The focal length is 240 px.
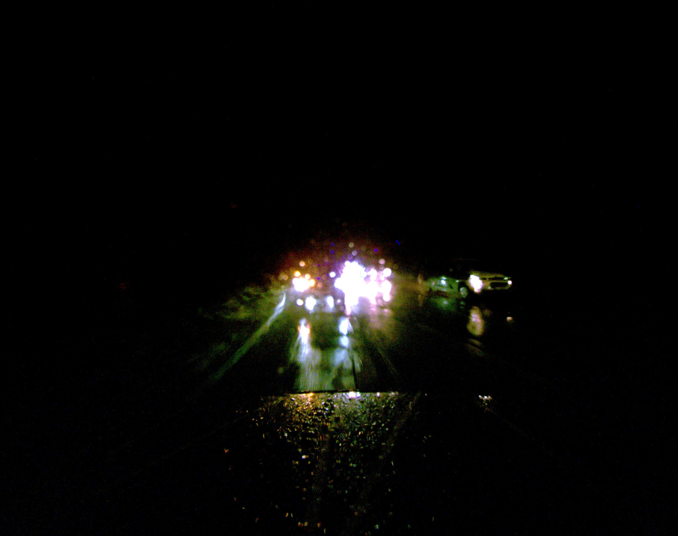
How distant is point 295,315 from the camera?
7.88 metres

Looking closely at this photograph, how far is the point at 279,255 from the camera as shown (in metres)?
37.9

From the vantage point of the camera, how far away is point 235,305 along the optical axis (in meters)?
8.99

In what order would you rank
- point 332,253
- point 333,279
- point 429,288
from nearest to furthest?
point 332,253
point 333,279
point 429,288

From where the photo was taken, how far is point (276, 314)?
761cm

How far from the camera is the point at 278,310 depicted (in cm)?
843

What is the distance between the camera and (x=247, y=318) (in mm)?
6621

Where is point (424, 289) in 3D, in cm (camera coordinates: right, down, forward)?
(463, 106, 1307)

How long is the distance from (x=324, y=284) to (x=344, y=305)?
47.5 inches

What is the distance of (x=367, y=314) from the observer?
7.80 meters

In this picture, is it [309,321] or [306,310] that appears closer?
[309,321]

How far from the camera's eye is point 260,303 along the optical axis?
9.19 meters

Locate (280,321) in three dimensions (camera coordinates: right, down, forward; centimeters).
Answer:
(-181, 153, 716)

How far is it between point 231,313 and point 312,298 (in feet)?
8.54

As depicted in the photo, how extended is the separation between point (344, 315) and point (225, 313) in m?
3.66

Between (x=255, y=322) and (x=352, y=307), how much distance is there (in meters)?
3.91

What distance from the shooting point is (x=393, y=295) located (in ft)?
27.9

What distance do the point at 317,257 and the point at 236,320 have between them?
11.0 feet

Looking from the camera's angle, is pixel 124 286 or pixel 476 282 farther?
pixel 124 286

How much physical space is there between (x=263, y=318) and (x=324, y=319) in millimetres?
2083

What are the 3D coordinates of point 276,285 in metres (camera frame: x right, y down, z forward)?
(-4.63, 1.07, 17.32)

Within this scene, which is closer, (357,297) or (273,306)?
(273,306)

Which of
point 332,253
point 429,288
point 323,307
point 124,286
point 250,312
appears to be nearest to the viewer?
point 250,312
